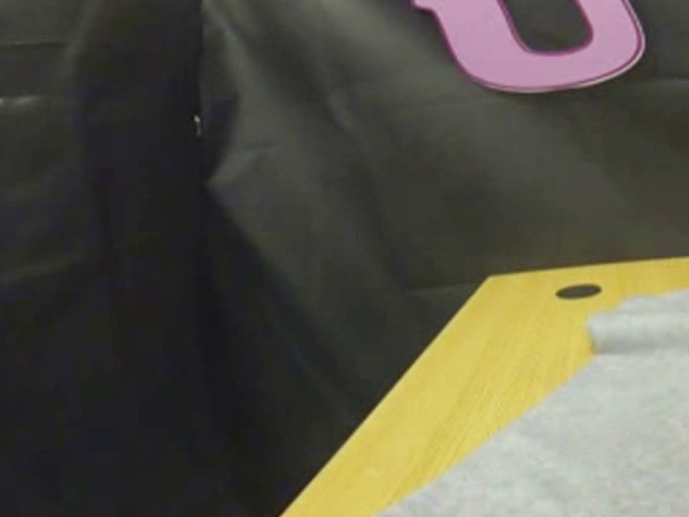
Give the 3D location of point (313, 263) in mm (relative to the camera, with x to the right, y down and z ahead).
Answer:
(-49, 7, 782)

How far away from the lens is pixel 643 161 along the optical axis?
1.874ft

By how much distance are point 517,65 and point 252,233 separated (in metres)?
0.49

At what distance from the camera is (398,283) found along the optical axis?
2.513 ft

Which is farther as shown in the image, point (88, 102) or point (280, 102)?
point (280, 102)

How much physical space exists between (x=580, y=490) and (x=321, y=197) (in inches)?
24.95

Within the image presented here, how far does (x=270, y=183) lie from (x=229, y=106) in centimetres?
16.8

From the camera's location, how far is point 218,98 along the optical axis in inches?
30.14

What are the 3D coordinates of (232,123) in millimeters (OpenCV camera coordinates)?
(-189, -253, 765)

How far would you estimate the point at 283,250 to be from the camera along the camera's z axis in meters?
0.78

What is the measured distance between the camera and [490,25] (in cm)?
60.3

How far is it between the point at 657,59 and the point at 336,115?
0.47 m

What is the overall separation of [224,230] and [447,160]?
14.35 inches

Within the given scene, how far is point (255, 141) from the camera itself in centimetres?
76.6

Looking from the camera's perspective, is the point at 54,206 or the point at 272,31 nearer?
the point at 54,206

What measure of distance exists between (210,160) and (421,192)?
0.34 m

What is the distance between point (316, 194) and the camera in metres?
0.77

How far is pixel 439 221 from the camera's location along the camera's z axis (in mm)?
716

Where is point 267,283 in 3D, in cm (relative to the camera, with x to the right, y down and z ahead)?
(-12.5, 4.1, 79.1)

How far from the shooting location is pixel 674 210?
564 mm
